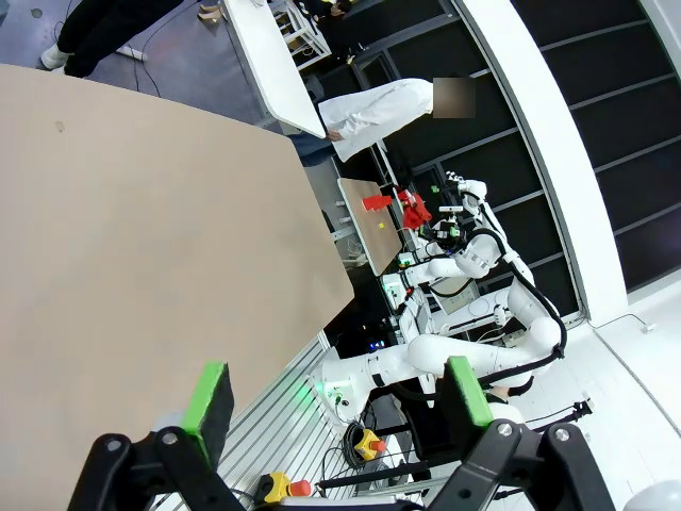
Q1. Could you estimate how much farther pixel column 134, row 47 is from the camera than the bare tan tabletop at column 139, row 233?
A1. 1.31 m

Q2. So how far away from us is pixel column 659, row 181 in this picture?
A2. 3.03 m

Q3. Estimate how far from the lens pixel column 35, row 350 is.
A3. 0.31 m

